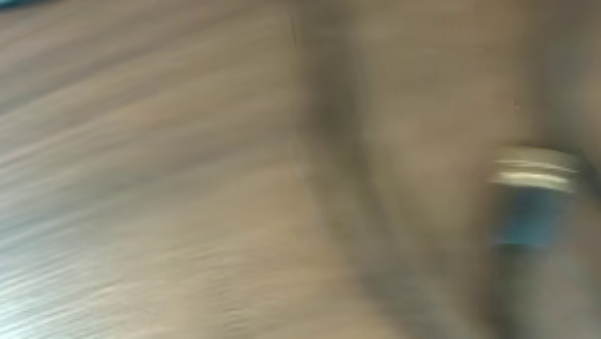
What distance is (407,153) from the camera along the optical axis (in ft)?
0.704

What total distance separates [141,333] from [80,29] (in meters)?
0.104

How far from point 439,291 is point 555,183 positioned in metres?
0.050

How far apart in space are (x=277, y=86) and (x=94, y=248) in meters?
0.081

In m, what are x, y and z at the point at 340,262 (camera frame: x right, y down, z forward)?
(0.013, 0.030, 0.212)

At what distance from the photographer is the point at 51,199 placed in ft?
0.714

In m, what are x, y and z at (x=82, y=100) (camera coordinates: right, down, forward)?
(-0.073, -0.023, 0.221)

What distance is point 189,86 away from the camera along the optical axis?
0.722 feet

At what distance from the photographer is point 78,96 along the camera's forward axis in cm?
22.1

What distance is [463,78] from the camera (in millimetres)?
217

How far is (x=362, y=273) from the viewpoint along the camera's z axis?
0.692 feet

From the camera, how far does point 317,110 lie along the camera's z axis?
217 mm

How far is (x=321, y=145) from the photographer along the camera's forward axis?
0.216 metres

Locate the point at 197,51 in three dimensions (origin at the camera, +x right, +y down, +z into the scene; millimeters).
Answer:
(-34, -39, 221)

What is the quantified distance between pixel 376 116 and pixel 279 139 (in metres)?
0.032

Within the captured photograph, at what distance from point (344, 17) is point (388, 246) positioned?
0.076 meters

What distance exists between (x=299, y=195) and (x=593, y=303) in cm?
9.9

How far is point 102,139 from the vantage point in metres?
0.219
